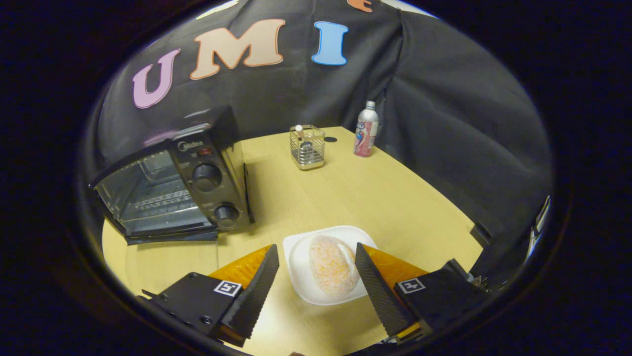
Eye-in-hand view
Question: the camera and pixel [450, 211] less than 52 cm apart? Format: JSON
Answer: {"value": true}

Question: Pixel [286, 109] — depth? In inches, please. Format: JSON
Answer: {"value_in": 23.5}

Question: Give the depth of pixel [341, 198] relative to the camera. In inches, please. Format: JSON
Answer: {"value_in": 13.8}

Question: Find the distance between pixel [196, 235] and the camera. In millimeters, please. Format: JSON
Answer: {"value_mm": 211}

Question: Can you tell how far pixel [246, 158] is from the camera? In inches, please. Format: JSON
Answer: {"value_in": 18.7}

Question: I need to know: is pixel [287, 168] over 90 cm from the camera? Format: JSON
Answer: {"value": false}

